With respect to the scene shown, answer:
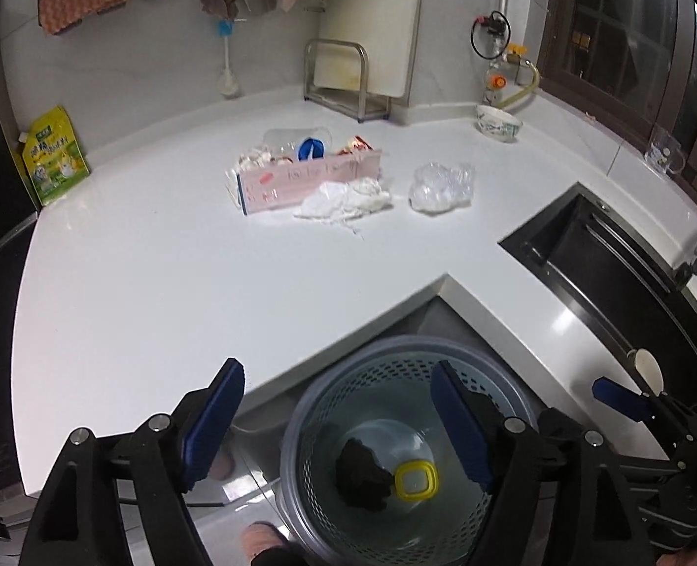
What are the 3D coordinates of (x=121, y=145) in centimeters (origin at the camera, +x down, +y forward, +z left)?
(-28.4, 43.7, 45.9)

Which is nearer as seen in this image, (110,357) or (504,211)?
(110,357)

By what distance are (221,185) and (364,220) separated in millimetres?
203

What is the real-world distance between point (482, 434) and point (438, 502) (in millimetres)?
431

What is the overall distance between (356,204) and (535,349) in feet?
0.778

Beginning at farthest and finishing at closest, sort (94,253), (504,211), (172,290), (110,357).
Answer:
(504,211) → (94,253) → (172,290) → (110,357)

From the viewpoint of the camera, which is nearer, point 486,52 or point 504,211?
point 504,211

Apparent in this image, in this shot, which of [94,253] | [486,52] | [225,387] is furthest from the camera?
[486,52]

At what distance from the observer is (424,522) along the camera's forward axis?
0.327 meters

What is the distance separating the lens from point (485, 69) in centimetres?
57.8

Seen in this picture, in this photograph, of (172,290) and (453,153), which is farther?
(453,153)

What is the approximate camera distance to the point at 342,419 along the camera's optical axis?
39.7 centimetres

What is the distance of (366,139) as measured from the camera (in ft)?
1.604

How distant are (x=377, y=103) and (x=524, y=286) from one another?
1.616 feet

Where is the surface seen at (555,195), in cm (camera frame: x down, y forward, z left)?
(-16.0, 44.2, -38.1)

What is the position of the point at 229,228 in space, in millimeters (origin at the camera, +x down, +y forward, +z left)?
(-61, 312, 131)

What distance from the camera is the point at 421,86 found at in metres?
0.517

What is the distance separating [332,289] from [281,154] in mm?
214

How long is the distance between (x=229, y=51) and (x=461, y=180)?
21.06 inches

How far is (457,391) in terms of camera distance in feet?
0.300

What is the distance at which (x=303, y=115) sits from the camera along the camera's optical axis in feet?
1.838

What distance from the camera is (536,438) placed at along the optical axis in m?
0.064

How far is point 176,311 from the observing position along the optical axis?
237mm
